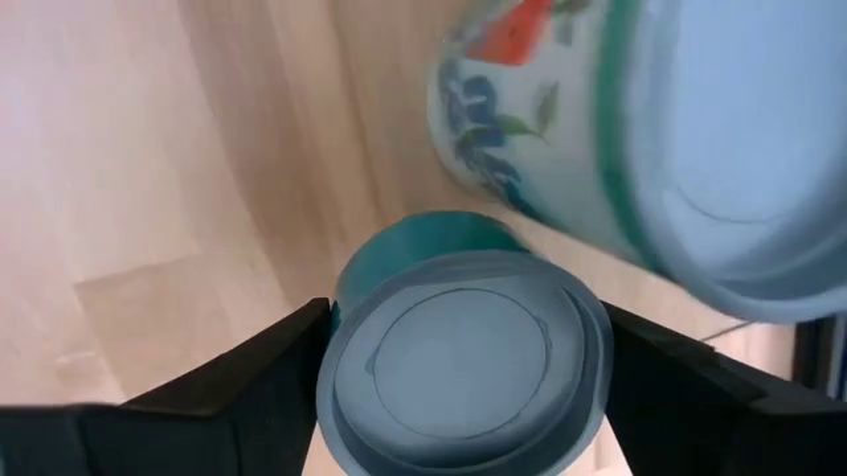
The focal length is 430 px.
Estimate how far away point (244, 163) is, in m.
0.159
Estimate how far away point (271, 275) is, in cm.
17.3
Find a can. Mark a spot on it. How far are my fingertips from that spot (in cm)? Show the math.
Where the fingertips would meet: at (462, 313), depth ≈ 10.9 cm
Can: at (466, 368), depth ≈ 9.3 cm
Forward = object depth - fingertip depth = 9.3 - 10.9 = -1.6 cm
Right of the fingertips ≈ -0.1 cm
Down from the fingertips ≈ 0.9 cm
Straight-line distance = sqrt(forward^2 + right^2 + down^2) = sqrt((-1.6)^2 + (-0.1)^2 + 0.9^2) = 1.8 cm
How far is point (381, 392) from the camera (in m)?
0.091
